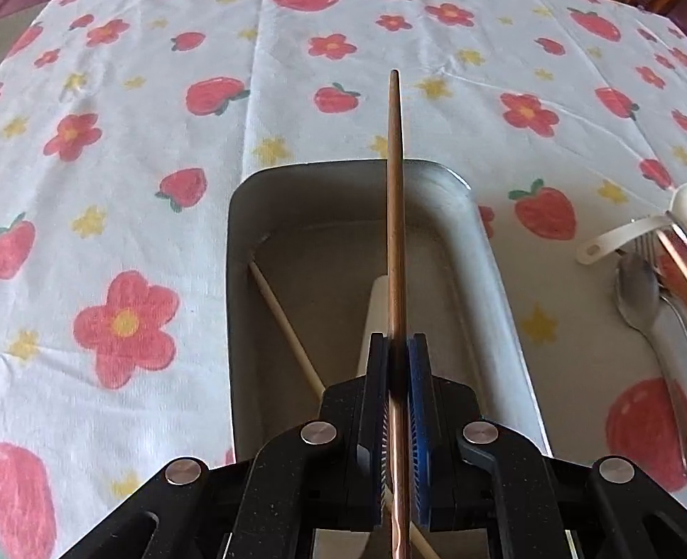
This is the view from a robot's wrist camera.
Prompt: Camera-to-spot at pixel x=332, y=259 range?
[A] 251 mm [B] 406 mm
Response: [A]

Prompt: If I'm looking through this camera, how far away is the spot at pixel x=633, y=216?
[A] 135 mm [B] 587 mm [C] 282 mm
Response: [C]

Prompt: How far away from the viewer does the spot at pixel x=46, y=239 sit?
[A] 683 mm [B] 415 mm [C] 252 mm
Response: [C]

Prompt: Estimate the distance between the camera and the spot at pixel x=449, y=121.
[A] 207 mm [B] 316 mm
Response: [B]

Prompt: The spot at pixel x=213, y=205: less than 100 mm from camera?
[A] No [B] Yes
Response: [A]

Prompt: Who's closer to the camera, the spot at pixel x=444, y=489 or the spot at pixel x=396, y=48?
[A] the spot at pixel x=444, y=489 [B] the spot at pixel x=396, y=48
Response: [A]

